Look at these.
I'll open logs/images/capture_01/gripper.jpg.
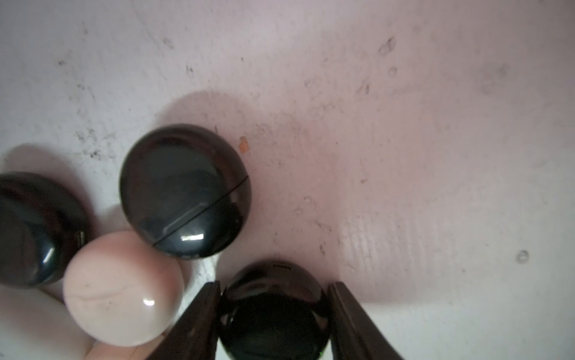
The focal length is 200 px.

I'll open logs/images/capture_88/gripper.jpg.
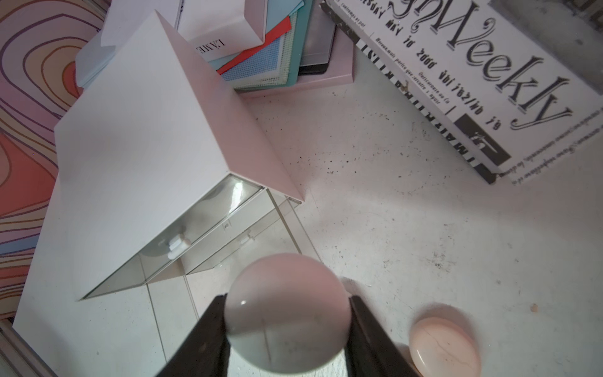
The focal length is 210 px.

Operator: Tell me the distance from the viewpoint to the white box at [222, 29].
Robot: Approximately 0.248 metres.
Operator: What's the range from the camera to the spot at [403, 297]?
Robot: Approximately 0.203 metres.
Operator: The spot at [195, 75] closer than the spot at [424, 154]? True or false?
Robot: True.
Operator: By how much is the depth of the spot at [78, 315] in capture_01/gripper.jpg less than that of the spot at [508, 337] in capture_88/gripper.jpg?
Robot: 0.085 metres.
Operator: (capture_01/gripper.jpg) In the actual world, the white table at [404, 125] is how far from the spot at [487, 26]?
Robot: Approximately 0.038 metres.
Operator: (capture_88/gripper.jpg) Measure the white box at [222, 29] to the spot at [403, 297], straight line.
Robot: Approximately 0.335 metres.
